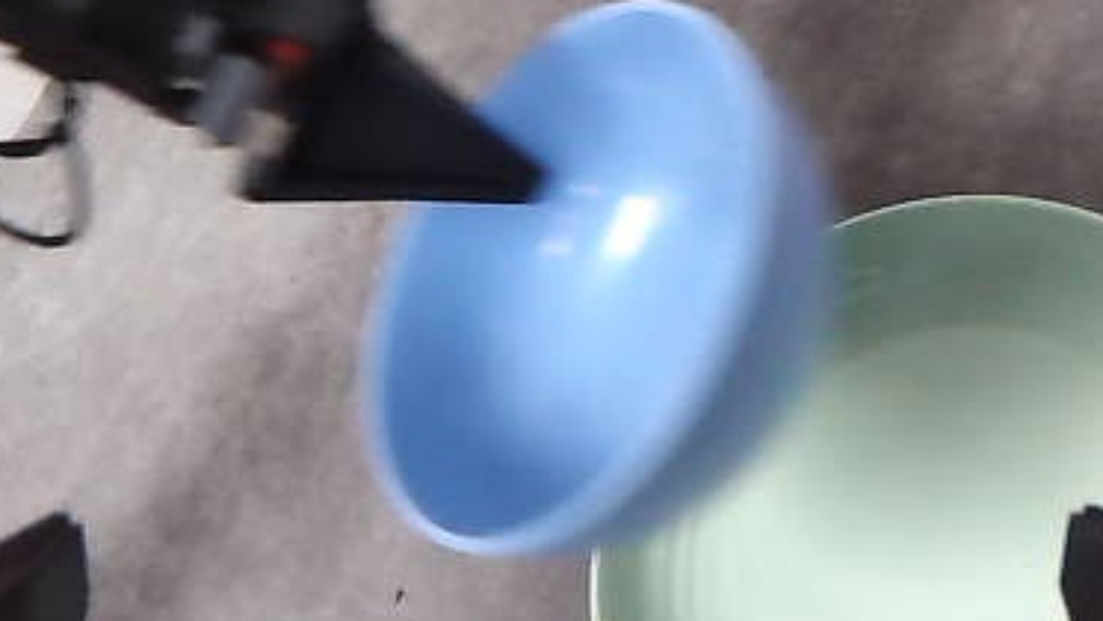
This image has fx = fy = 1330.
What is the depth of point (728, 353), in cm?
27.9
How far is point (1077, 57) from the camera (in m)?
0.426
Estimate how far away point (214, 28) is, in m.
0.317
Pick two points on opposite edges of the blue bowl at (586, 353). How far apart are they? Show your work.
Physical span ≈ 13.6 cm
Edges: (446, 542), (758, 68)
Span in pixels = √((758 − 446)² + (542 − 68)²) = 567 px
